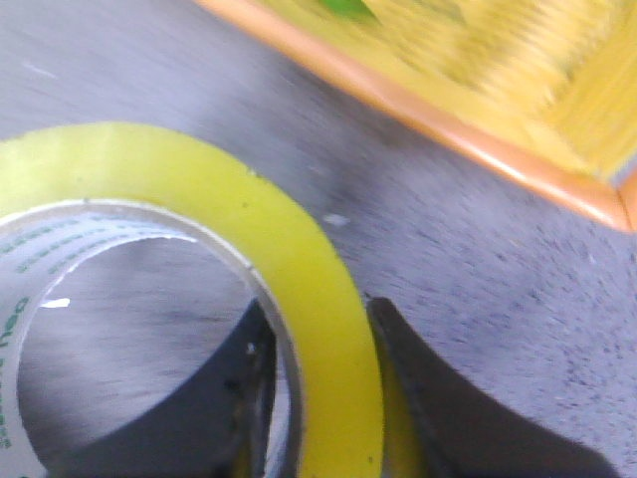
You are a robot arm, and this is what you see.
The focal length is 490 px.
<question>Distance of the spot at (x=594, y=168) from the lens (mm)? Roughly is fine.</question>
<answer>roughly 166 millimetres</answer>
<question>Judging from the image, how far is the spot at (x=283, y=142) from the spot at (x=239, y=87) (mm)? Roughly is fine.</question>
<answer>roughly 36 millimetres</answer>
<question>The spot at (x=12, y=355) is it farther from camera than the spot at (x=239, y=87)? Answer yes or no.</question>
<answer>no</answer>
